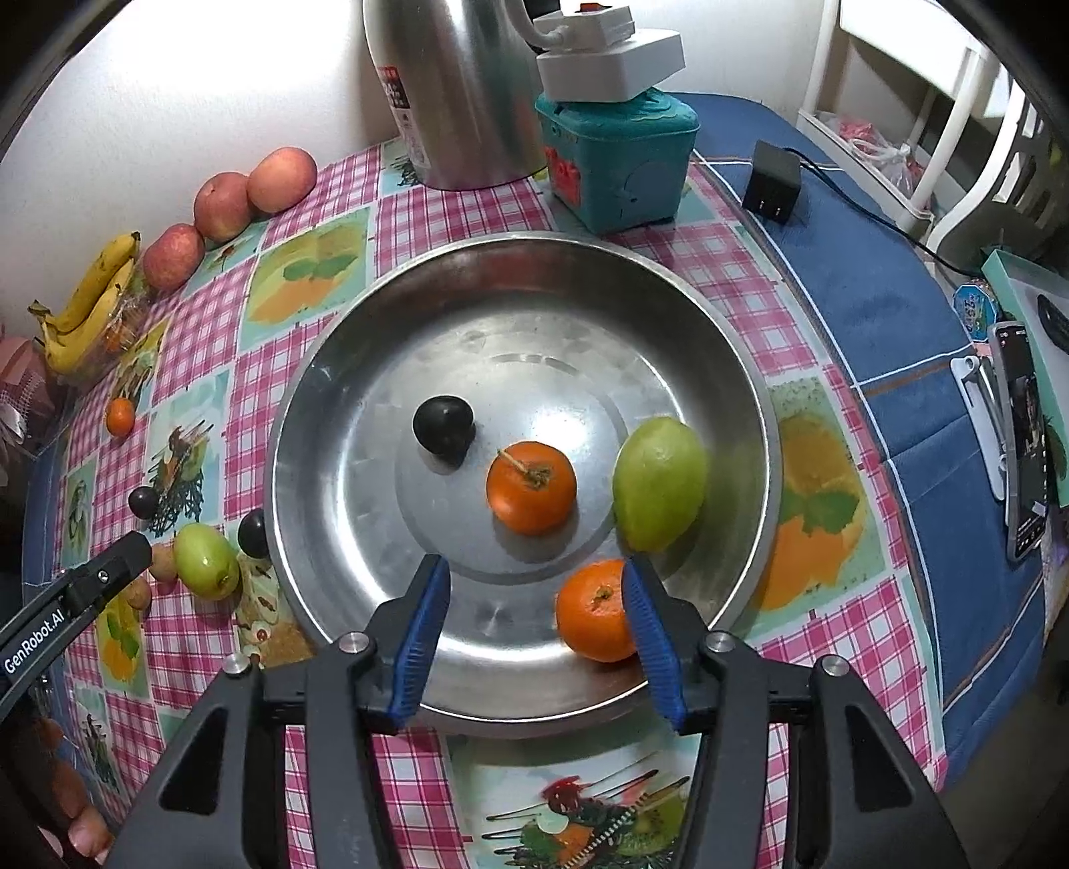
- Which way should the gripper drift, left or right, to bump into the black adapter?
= right
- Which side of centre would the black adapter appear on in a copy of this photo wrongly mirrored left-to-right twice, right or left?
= right
